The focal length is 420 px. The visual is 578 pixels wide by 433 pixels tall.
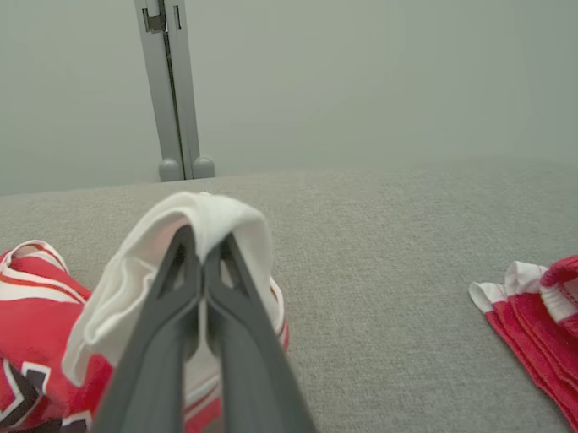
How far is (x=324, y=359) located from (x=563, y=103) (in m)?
0.786

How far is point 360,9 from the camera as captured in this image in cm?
68.1

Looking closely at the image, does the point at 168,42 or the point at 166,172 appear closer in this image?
the point at 168,42

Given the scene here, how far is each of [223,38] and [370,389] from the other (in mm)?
596

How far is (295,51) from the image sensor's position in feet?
2.291

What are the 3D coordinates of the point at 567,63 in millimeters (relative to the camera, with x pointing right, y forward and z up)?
(451, 788, 254)

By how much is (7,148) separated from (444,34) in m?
0.790

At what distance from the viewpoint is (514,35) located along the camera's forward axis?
74.8 centimetres

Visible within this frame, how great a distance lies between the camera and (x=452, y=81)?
772 millimetres

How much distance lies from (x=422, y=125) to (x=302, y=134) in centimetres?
20.9

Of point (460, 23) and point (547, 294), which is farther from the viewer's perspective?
point (460, 23)

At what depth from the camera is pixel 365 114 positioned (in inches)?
30.73

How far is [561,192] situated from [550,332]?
0.682 ft

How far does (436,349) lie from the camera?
25.6cm

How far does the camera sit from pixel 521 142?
86.0cm

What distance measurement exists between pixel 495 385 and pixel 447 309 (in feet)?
0.169

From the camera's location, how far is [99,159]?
2.432 ft

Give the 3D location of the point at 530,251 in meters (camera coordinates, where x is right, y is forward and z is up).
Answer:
(0.165, 0.337, -0.025)

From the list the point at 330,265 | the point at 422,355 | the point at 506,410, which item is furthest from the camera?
the point at 330,265

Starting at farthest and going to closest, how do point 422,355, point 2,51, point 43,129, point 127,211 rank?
point 43,129
point 2,51
point 127,211
point 422,355

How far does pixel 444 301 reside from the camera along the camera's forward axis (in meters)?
0.287

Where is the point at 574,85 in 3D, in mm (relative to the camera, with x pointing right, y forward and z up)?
(474, 812, 223)

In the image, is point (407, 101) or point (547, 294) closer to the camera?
point (547, 294)
